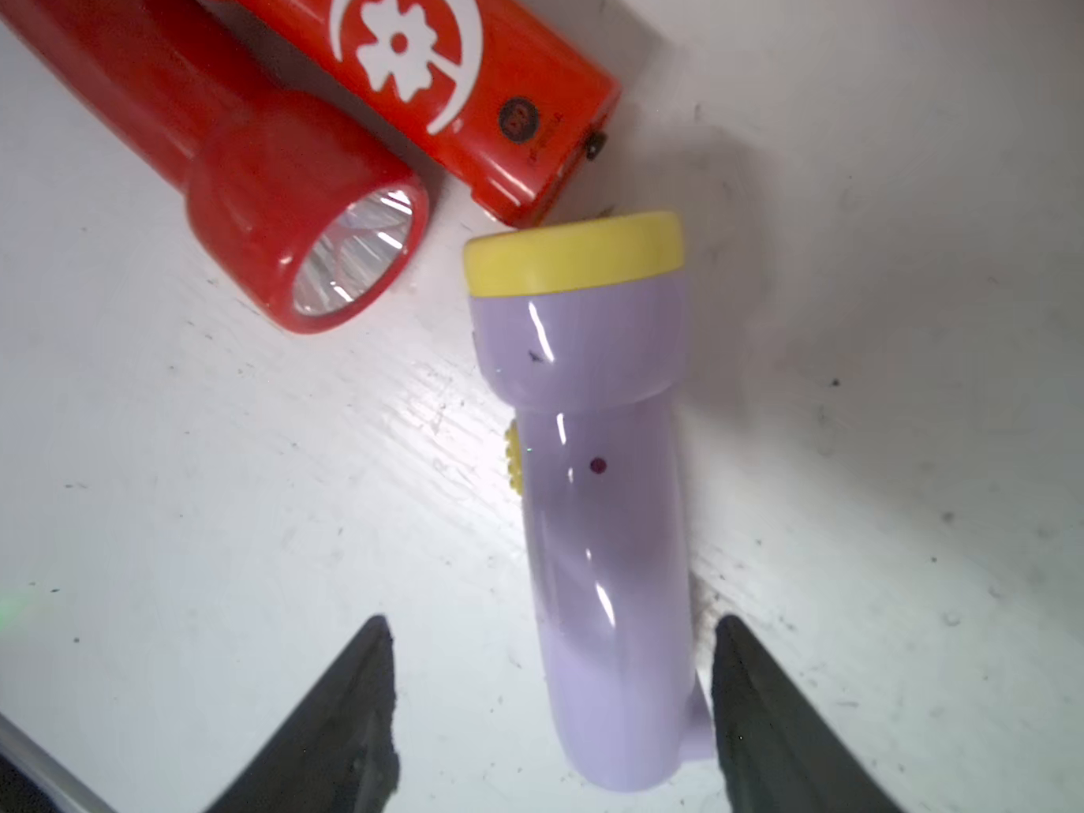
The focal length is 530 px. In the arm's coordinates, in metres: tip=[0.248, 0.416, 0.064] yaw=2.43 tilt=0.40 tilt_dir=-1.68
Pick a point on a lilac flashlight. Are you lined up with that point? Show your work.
Lilac flashlight: at (577, 292)
Going straight down, the gripper lands at: (574, 592)
Offset right in the image ≈ 0.001 m
Offset up in the image ≈ 0.058 m
Image right, in the arm's axes = (cos(yaw), sin(yaw)) = (cos(2.43), sin(2.43)) = (-0.757, 0.653)
Image up, in the arm's axes = (-sin(yaw), cos(yaw)) = (-0.653, -0.757)
Move = offset right × image right + offset up × image up = 0.001 × (-0.757, 0.653) + 0.058 × (-0.653, -0.757) = (-0.039, -0.043) m
Target = tip + move = (0.248, 0.416) + (-0.039, -0.043) = (0.209, 0.373) m
Distance to move = √((-0.039)² + (-0.043)²) = 0.058 m
Lined up (within 0.02 m)? 0.058 ≥ 0.02, so no
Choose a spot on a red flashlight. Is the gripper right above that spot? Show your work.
Red flashlight: at (303, 203)
Going straight down, the gripper lands at: (574, 592)
Offset right in the image ≈ -0.054 m
Offset up in the image ≈ 0.073 m
Image right, in the arm's axes = (cos(yaw), sin(yaw)) = (cos(2.43), sin(2.43)) = (-0.757, 0.653)
Image up, in the arm's axes = (-sin(yaw), cos(yaw)) = (-0.653, -0.757)
Move = offset right × image right + offset up × image up = -0.054 × (-0.757, 0.653) + 0.073 × (-0.653, -0.757) = (-0.007, -0.091) m
Target = tip + move = (0.248, 0.416) + (-0.007, -0.091) = (0.241, 0.325) m
Distance to move = √((-0.007)² + (-0.091)²) = 0.091 m
Lined up (within 0.02 m)? 0.091 ≥ 0.02, so no
